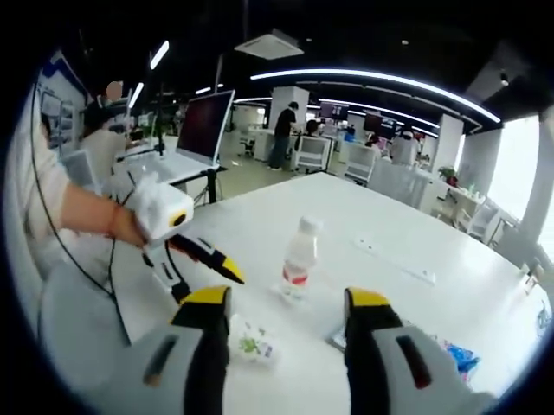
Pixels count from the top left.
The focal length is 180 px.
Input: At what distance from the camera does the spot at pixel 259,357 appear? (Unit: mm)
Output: I'd say 172 millimeters.
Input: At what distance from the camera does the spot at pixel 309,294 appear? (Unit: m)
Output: The camera is 0.332 meters from the spot at pixel 309,294.
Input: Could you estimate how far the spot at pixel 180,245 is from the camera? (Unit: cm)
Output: Its depth is about 23.9 centimeters.
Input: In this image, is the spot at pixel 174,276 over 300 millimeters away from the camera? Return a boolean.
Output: False
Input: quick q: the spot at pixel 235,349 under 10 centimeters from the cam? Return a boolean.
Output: False
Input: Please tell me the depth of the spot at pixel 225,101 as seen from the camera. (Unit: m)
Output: Looks like 0.458 meters.
